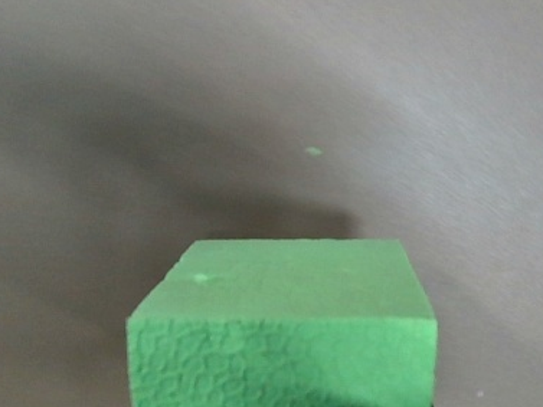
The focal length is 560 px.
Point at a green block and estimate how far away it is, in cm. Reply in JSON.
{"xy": [281, 354], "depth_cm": 10.8}
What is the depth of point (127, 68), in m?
0.183
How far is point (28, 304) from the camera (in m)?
0.191
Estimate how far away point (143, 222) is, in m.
0.189
